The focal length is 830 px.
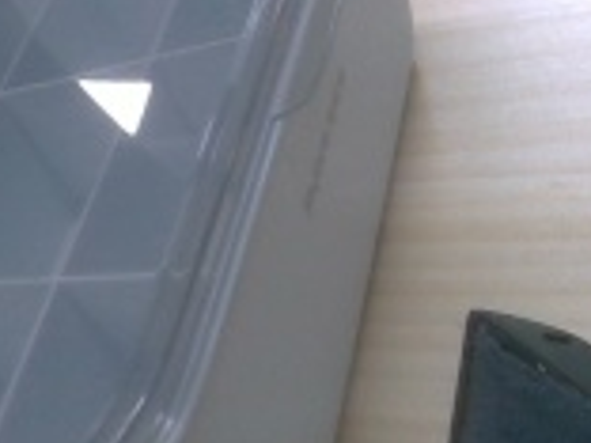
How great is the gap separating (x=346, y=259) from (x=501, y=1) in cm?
12.7

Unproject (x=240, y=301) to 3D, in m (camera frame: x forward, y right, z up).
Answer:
(0.152, -0.010, -0.015)

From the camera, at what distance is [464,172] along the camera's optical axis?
0.848 feet

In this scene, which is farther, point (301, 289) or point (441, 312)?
point (441, 312)

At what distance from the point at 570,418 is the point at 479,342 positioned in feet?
0.055

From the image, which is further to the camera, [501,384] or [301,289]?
[301,289]

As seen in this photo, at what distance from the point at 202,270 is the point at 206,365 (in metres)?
0.019

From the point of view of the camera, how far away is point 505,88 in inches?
10.77

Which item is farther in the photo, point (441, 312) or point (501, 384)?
point (441, 312)

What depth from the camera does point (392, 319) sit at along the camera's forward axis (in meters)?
0.234

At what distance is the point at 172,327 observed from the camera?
0.143 meters

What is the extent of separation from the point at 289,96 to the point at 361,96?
0.063m

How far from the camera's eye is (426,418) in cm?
21.3

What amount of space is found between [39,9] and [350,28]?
0.103 m

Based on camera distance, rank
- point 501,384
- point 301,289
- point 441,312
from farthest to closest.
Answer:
point 441,312, point 301,289, point 501,384

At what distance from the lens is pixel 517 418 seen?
0.093 m

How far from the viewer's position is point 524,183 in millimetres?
249

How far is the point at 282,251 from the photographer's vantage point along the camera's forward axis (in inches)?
6.85

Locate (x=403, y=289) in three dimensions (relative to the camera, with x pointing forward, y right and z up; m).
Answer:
(0.239, 0.029, -0.019)

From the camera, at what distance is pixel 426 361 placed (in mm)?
223

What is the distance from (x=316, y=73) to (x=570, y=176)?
0.086 meters

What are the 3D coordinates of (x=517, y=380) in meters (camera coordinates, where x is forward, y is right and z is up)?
(0.093, 0.023, -0.017)

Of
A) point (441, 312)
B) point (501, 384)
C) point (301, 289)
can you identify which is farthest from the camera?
point (441, 312)
